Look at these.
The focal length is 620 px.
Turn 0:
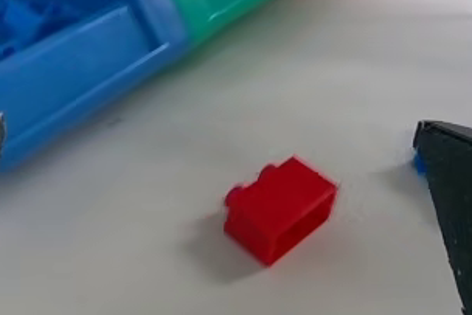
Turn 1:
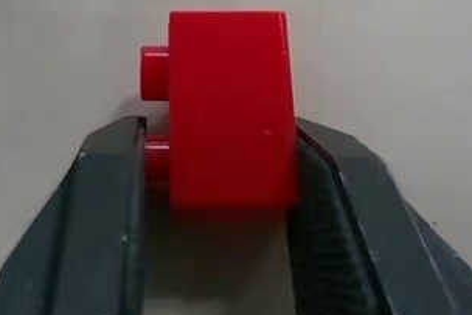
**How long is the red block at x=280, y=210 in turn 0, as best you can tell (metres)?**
0.036 m

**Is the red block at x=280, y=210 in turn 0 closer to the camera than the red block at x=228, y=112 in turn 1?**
No

